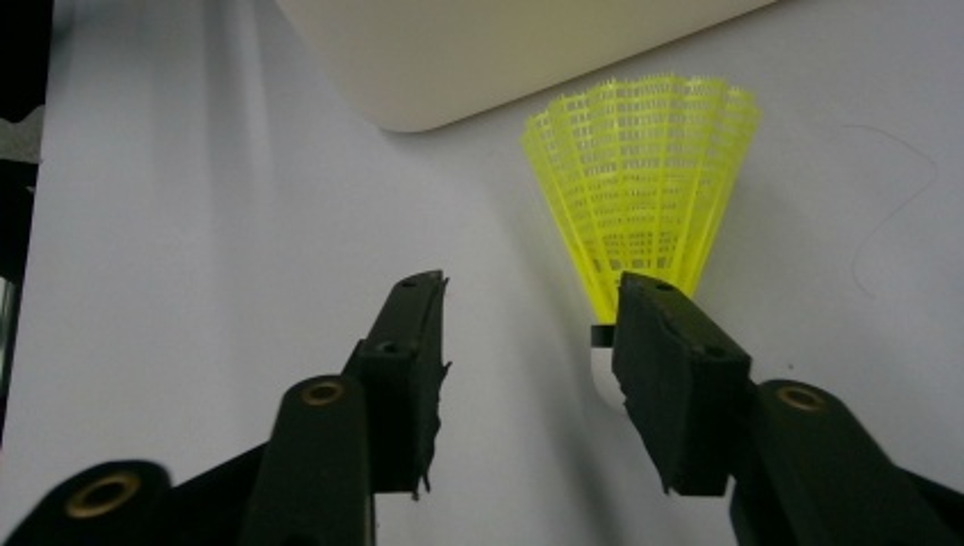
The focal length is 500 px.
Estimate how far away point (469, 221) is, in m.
0.177
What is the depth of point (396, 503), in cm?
14.3
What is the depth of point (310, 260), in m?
0.184
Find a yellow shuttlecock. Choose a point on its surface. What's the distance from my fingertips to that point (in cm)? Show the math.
Where the fingertips would meet: pixel (520, 311), depth ≈ 11.2 cm
Yellow shuttlecock: pixel (633, 144), depth ≈ 12.5 cm
Ahead = object depth - fingertip depth = 12.5 - 11.2 = 1.3 cm
Right of the fingertips ≈ 3.0 cm
Down from the fingertips ≈ -4.1 cm
Distance = √(ahead² + right² + down²) = √(1.3² + 3.0² + (-4.1)²) = 5.2 cm
